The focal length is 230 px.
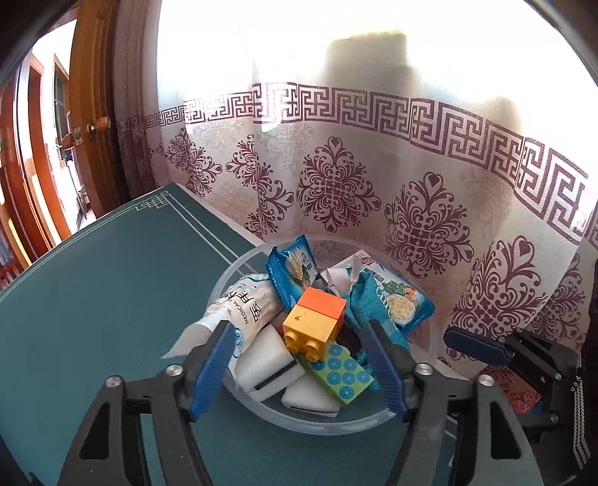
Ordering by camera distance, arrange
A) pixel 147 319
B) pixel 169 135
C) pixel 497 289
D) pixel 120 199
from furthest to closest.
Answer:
pixel 120 199 > pixel 169 135 > pixel 147 319 > pixel 497 289

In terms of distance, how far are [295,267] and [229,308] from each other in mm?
73

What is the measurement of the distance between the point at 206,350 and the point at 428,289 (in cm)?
28.3

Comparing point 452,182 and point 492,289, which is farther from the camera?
point 452,182

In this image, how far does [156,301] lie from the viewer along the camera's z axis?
237mm

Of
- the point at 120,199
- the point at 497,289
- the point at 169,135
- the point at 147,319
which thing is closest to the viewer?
the point at 497,289

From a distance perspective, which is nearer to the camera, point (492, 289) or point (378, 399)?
point (492, 289)

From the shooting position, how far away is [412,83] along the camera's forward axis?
15.4 cm

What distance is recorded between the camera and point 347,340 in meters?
0.188

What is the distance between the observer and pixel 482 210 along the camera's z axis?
0.593 ft

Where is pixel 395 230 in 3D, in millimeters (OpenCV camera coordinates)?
(110, -38, 252)

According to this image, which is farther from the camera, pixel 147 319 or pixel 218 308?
pixel 147 319

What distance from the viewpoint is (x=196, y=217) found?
371 millimetres

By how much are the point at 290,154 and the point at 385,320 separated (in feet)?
0.667

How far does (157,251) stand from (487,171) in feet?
1.426

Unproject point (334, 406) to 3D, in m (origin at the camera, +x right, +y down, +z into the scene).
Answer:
(0.025, 0.106, 0.146)

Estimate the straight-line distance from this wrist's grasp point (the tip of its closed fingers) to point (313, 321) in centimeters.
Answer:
2.1

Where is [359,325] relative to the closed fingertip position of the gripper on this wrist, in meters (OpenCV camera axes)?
(0.048, 0.015, 0.047)

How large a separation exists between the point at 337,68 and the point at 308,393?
0.341 meters

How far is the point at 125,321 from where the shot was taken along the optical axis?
0.210 metres

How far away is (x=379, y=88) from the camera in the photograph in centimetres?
19.3

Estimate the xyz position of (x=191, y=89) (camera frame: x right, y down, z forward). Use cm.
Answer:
(-19.4, -30.8, 28.9)

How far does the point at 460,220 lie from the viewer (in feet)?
0.669

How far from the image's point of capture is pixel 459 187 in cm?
18.1

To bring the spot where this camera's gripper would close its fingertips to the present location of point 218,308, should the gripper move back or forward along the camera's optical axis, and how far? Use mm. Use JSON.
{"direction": "forward", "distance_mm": 20}

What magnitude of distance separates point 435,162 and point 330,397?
0.721 feet

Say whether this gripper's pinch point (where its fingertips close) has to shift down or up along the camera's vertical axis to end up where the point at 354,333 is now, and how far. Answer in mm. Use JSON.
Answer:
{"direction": "down", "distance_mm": 24}
